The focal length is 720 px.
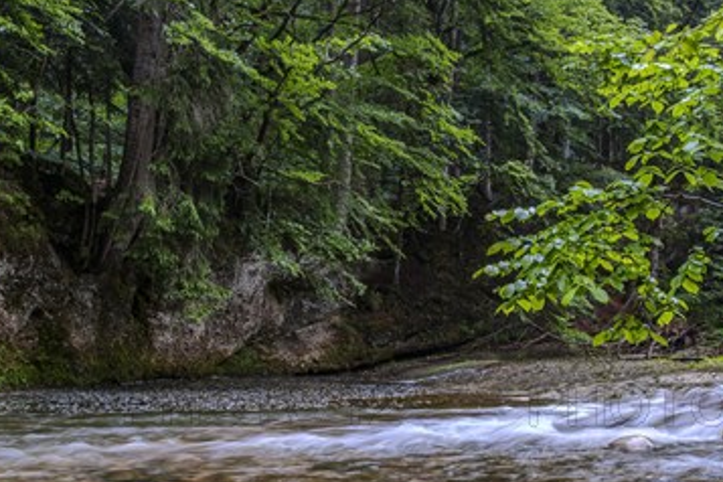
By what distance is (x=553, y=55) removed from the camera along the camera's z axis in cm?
1541

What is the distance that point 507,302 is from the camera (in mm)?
3212

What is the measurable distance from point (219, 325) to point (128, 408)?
5456mm

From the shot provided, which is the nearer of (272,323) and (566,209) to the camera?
(566,209)

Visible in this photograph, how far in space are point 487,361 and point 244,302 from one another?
5.12 metres

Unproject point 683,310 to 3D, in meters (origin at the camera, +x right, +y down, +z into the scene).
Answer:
(1.49, 0.33, 3.40)

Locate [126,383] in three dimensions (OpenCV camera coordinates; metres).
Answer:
(-3.86, 2.34, 11.43)

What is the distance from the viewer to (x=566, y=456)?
5.57m

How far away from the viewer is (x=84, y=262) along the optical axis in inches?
462

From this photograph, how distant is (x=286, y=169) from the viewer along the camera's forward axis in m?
12.5

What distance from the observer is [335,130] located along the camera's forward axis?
12.8 meters

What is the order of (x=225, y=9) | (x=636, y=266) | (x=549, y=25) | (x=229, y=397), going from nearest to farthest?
(x=636, y=266) < (x=229, y=397) < (x=225, y=9) < (x=549, y=25)

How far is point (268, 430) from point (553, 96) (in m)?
15.5

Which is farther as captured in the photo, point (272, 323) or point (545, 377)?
point (272, 323)

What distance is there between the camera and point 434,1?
53.0ft

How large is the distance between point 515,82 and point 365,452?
1239cm

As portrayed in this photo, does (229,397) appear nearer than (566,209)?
No

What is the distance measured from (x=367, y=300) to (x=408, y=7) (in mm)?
7218

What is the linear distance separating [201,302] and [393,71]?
6.78m

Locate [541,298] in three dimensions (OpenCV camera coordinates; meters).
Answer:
(0.79, 0.26, 3.20)

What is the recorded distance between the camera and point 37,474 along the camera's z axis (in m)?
4.33

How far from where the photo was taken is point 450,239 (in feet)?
69.1

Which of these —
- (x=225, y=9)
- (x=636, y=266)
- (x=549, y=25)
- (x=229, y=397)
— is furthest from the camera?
(x=549, y=25)
